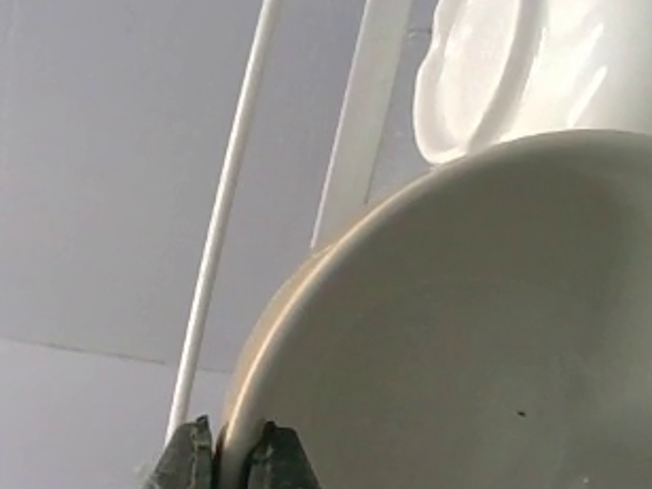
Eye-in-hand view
The camera is separated from the spot at 454,318 by 162 mm.
The camera is separated from the spot at 405,392 by 163 mm.
The camera is separated from the spot at 77,350 by 729 mm.
The camera is separated from the spot at 591,356 by 169 mm.
The camera is separated from the spot at 638,303 by 163 mm.
The camera is separated from the spot at 587,113 by 197 mm.
The distance between the lens and the spot at 121,22 is 488 mm.
As the crow flies, the spot at 591,356 to the spot at 121,22 is 380 mm.
